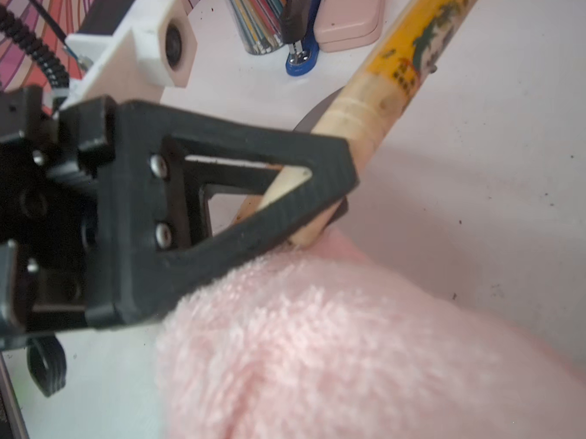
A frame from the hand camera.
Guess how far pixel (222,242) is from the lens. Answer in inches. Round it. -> 3
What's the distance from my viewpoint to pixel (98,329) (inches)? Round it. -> 3
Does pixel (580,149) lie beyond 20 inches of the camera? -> Nope
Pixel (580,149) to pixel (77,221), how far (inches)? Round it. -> 12
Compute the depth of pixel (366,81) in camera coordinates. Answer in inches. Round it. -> 4
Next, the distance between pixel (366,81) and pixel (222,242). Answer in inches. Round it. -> 3
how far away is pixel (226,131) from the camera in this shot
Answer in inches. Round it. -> 4
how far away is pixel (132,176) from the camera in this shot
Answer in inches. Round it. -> 3
